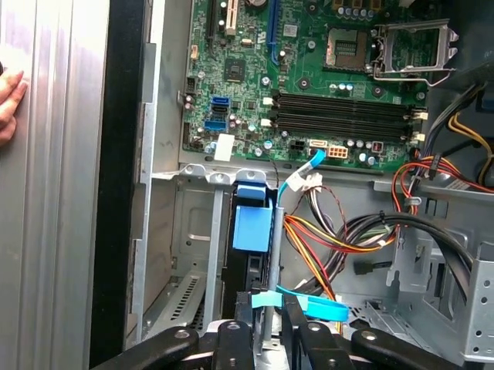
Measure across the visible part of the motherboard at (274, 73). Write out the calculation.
Real size: about 24.1 cm
Edges: (188, 66), (427, 88)
Size in pixels = sqrt((427 - 188)^2 + (88 - 66)^2) = 240 px
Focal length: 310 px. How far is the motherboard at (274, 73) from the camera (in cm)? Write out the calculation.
Depth = focal length * real size / size in pixels = 310 * 24.1 / 240 = 31.1 cm
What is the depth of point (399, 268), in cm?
27.7
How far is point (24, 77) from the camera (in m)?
0.33
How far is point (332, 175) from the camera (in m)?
0.32
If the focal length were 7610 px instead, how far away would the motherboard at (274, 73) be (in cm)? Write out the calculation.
Depth = focal length * real size / size in pixels = 7610 * 24.1 / 240 = 764.2 cm
